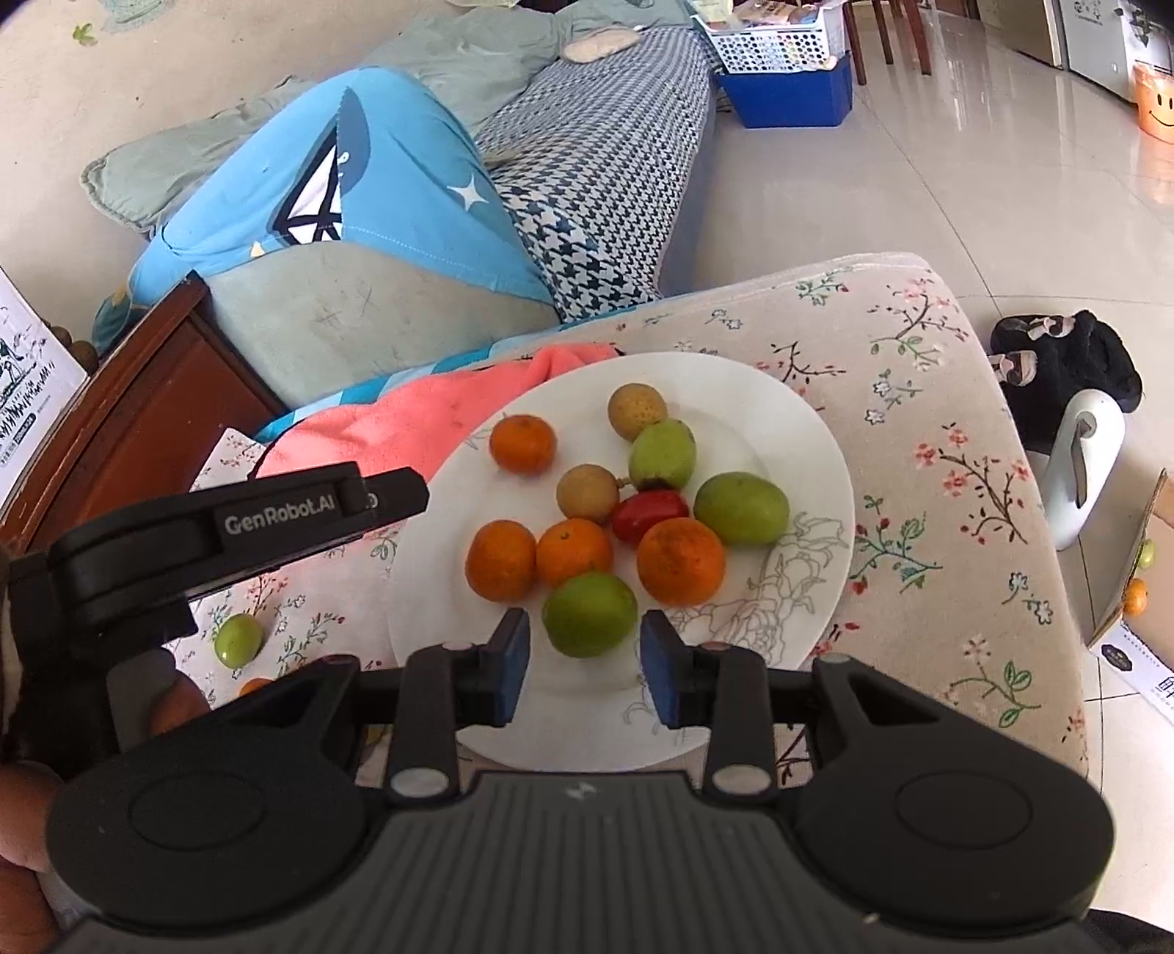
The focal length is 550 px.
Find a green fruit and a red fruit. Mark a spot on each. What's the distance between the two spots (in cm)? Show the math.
Green fruit: at (239, 641), depth ≈ 27.6 cm
Red fruit: at (650, 515), depth ≈ 21.0 cm
Offset across the image ≈ 24.6 cm
Depth offset = 27.6 − 21.0 = 6.6 cm
Straight-line distance = √(offset across the image² + depth offset²) = √(24.6² + 6.6²) = 25.5 cm
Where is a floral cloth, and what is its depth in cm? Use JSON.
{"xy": [946, 410], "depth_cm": 20.5}
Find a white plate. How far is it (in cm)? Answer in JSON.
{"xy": [807, 439], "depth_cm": 21.2}
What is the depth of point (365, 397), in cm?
44.5
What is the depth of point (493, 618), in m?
0.23
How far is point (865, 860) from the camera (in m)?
0.04
